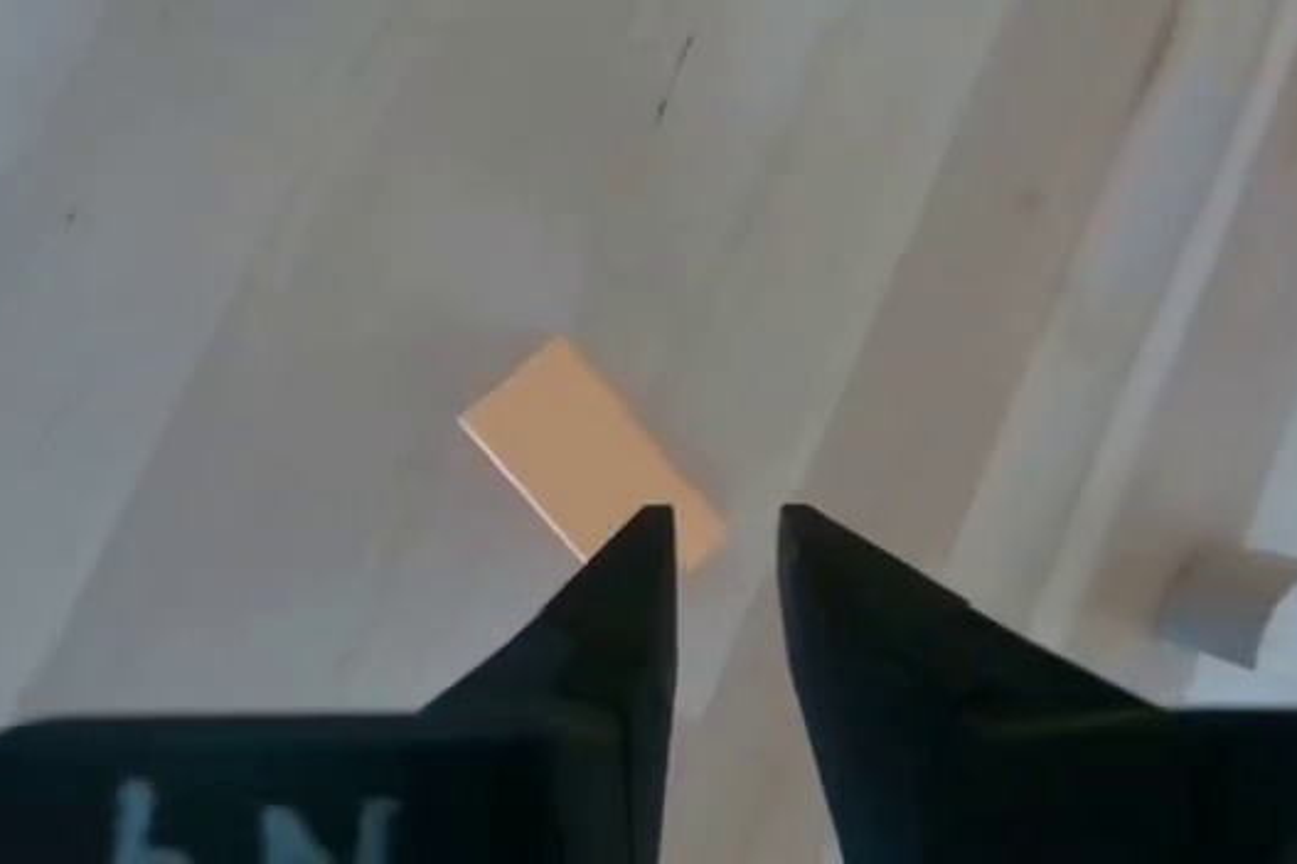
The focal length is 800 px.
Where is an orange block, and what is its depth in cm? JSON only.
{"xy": [591, 454], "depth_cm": 18.0}
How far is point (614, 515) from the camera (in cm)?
18.0
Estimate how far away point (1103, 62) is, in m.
0.229
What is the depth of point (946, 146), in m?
0.217
